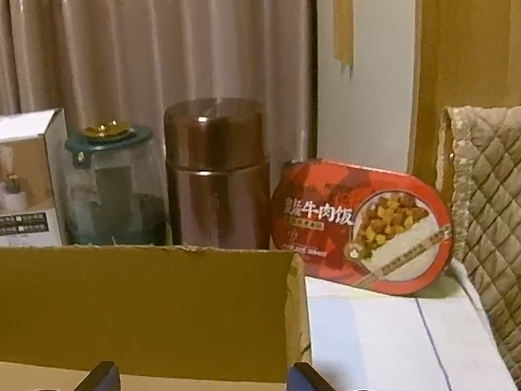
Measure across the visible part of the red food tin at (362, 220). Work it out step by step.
True size ≈ 12.8 cm
Edge pixels: (352, 285), (371, 169)
Apparent size = √((371 − 352)² + (285 − 169)²) = 118 px
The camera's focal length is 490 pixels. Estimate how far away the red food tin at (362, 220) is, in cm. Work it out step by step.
Depth = focal length × true size ÷ apparent size = 490 × 12.8 ÷ 118 = 53.2 cm
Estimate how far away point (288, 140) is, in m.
1.41
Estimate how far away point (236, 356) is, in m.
0.39
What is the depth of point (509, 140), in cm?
49.6
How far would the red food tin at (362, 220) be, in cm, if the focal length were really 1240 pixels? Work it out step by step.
Depth = focal length × true size ÷ apparent size = 1240 × 12.8 ÷ 118 = 134.5 cm
